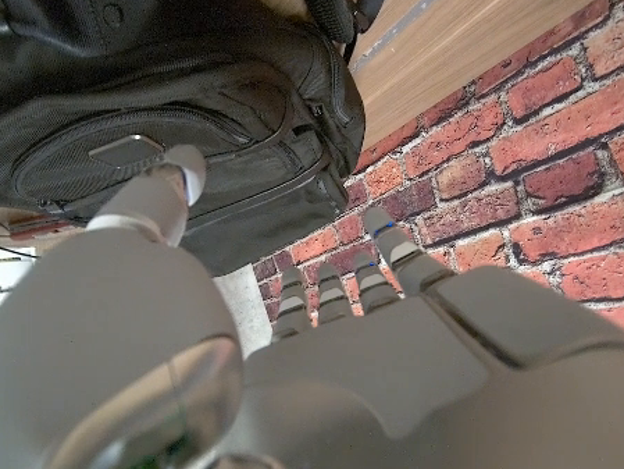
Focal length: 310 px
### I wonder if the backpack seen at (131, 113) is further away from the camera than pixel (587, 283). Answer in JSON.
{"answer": false}

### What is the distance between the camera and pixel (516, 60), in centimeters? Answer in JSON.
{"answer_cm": 53.0}

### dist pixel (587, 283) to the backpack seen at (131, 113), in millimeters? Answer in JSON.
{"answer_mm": 606}

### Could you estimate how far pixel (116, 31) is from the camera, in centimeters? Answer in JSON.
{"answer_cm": 19.3}

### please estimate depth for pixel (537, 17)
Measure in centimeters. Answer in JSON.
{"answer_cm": 46.2}

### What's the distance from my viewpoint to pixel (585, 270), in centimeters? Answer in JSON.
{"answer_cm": 47.8}

